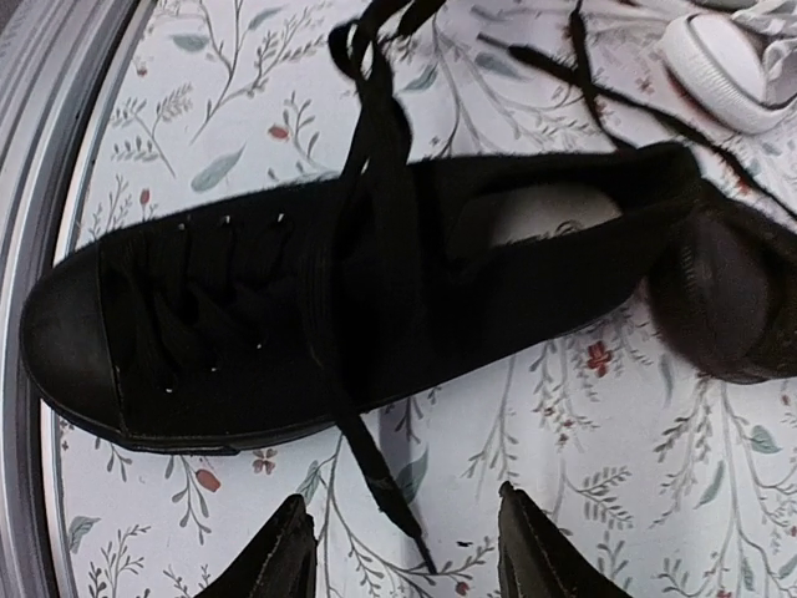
1. If the camera pans right, does the flowered table cover at x=660, y=464 leave the frame earlier or later than whatever is at the centre right now?
later
2. If you stood opposite the camera facing the lens, which side is the flowered table cover at x=660, y=464 on, left or right?
left
